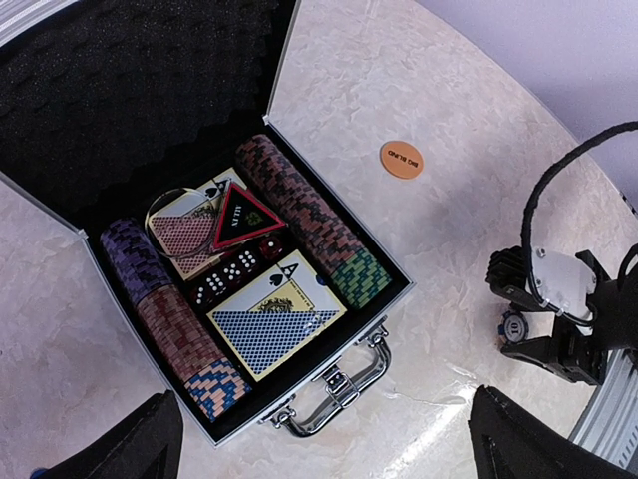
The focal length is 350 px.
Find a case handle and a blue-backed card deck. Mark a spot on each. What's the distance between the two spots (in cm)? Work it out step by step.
Case handle: at (344, 389), depth ≈ 25.9 cm
Blue-backed card deck: at (271, 318), depth ≈ 26.2 cm
Gap across the image ≈ 8.0 cm
Depth gap = 26.2 − 25.9 = 0.3 cm
Straight-line distance = √(gap across the image² + depth gap²) = √(8.0² + 0.3²) = 8.0 cm
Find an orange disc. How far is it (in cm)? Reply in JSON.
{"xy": [402, 159], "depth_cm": 36.8}
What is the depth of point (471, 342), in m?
0.303
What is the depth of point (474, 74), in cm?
46.1
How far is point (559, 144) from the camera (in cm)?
43.8
